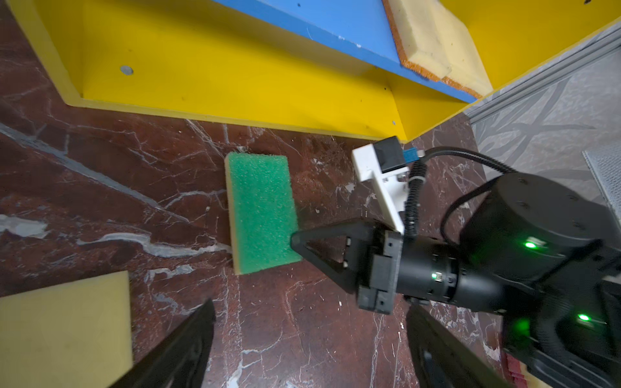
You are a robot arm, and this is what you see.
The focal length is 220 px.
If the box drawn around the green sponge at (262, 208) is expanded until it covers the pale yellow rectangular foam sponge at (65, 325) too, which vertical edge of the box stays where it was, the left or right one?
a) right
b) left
a) right

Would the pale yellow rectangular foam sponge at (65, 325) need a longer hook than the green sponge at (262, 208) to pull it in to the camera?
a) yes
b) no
b) no

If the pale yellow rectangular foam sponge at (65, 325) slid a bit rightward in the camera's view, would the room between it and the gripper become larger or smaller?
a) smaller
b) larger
a) smaller

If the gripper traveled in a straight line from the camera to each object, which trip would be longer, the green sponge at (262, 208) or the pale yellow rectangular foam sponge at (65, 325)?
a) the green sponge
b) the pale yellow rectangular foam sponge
a) the green sponge

